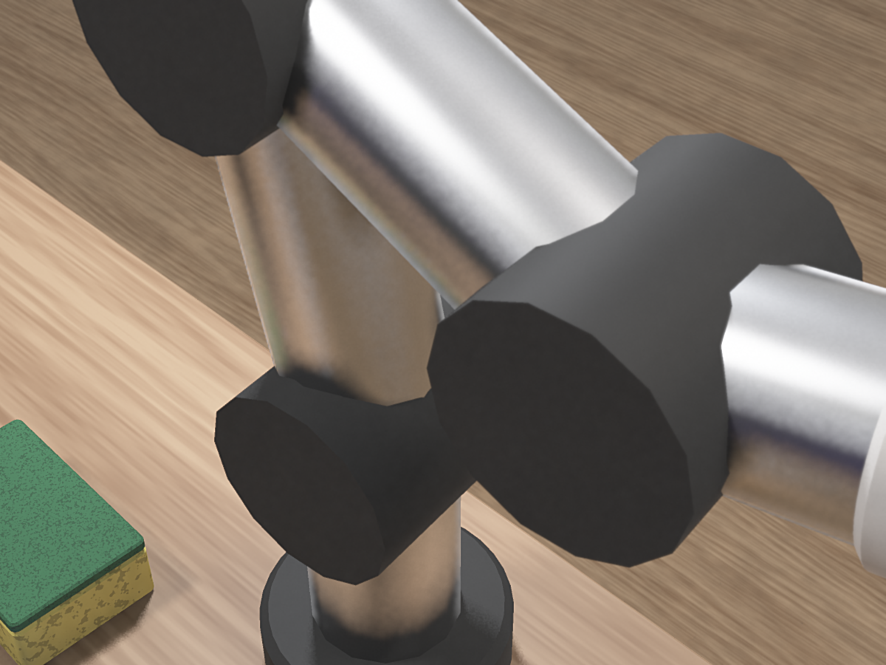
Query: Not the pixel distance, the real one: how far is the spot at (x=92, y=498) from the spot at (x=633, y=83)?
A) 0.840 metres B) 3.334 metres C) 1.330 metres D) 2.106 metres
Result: D) 2.106 metres
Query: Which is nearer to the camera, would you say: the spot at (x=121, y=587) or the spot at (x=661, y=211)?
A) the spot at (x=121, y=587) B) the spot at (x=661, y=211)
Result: B) the spot at (x=661, y=211)
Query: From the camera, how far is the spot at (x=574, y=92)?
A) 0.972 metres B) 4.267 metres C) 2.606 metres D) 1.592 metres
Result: C) 2.606 metres
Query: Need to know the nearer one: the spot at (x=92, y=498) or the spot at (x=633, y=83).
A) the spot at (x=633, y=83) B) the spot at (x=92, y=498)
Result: B) the spot at (x=92, y=498)
